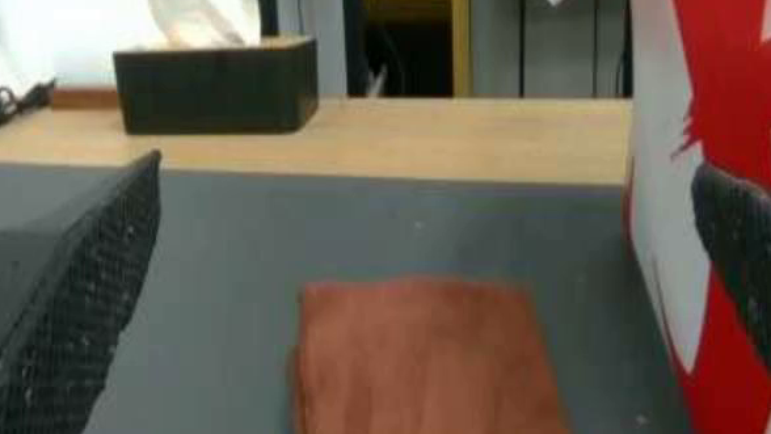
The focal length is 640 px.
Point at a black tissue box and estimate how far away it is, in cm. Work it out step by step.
Location: (209, 88)
Endpoints: (118, 93), (316, 82)
Apparent size = √((316 - 118)² + (93 - 82)²) = 198 px
Physical size ≈ 24.2 cm
Depth = focal length · physical size / apparent size = 640 · 24.2 / 198 = 78.2 cm
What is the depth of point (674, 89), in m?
0.272
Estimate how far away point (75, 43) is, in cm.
94.8
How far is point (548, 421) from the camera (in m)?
0.268
